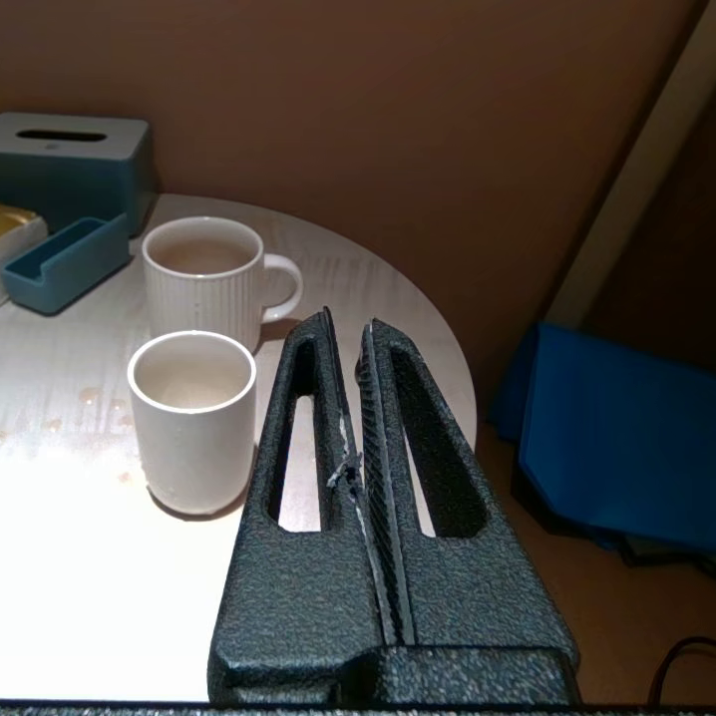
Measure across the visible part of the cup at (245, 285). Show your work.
Real span ≈ 13.1 cm
Opposite edges: (144, 269), (301, 295)
Span in the image = √((301 - 144)² + (295 - 269)²) = 159 px
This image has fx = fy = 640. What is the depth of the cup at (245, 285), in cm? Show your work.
Distance = focal length × real span / span in the image = 640 × 13.1 / 159 = 52.7 cm
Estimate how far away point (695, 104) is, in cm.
69.8
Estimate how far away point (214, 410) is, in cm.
33.8
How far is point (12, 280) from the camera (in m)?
0.562
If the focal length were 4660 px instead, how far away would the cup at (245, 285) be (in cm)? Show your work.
Distance = focal length × real span / span in the image = 4660 × 13.1 / 159 = 383.9 cm
